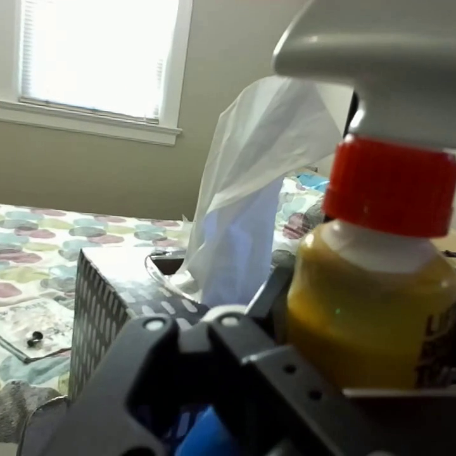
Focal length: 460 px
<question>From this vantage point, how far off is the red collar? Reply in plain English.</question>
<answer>That's 11.5cm.</answer>
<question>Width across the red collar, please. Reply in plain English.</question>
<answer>Around 2.2cm across.</answer>
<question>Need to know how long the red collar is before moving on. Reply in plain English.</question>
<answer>I'd say 3.2cm.</answer>
